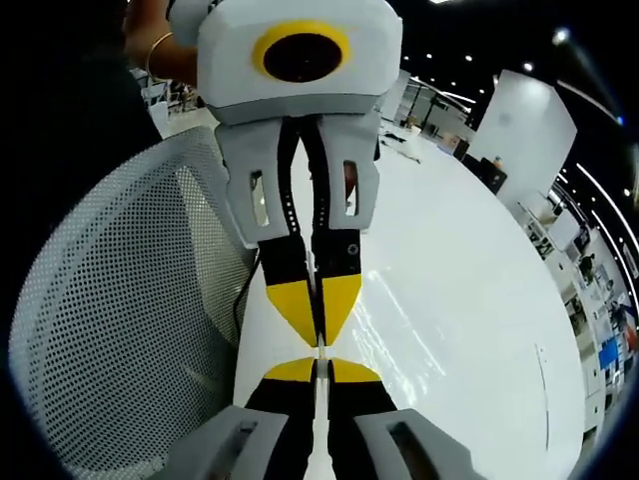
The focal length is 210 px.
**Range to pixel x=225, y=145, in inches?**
3.4 inches

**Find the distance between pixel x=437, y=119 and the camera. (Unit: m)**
4.184 metres

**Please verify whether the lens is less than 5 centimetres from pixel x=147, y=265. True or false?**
False

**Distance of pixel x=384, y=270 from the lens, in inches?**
11.3 inches

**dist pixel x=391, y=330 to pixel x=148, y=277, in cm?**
25.0 centimetres

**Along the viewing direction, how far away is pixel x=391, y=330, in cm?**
22.5 centimetres

